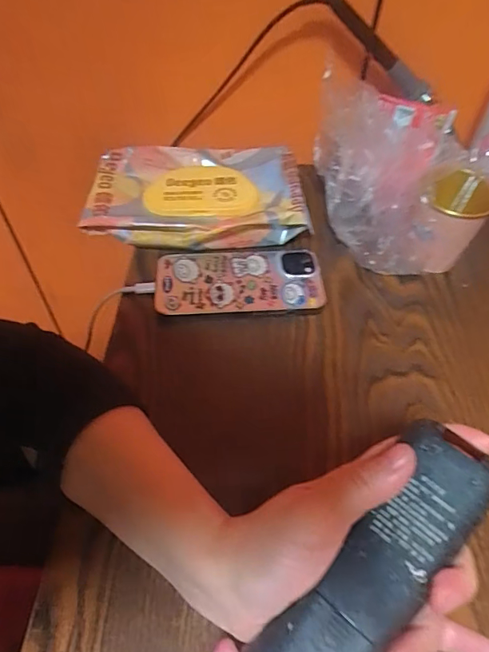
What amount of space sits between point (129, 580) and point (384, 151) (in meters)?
0.392

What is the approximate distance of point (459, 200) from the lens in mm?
399

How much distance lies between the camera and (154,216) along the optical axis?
0.428 metres

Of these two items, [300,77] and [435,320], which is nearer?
[435,320]

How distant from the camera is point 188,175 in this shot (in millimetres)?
463

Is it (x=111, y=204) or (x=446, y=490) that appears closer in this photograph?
(x=446, y=490)

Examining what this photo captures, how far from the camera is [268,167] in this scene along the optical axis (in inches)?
18.27

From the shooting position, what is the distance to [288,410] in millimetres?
341

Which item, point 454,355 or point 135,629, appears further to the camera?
point 454,355

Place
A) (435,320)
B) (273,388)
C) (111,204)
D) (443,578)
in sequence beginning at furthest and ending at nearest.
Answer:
(111,204)
(435,320)
(273,388)
(443,578)

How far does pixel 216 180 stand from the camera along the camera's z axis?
1.506 feet

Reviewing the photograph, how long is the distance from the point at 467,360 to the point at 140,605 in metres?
0.295

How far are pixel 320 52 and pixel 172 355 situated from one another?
36.7cm

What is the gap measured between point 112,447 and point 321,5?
1.305 ft

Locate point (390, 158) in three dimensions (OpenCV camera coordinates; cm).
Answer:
(13.4, -15.4, 41.6)

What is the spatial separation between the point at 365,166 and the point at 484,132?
126mm

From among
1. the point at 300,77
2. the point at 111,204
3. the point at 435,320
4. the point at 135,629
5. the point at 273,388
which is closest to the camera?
the point at 135,629

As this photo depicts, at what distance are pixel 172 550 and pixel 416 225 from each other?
31.5cm

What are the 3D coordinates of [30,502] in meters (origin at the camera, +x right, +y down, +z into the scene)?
(-0.262, 0.217, 0.554)

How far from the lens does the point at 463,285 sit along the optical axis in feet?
1.380

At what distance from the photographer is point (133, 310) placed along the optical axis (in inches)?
15.86

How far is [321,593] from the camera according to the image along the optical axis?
0.188 metres

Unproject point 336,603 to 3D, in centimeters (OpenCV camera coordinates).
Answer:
(3.8, 11.4, 18.6)
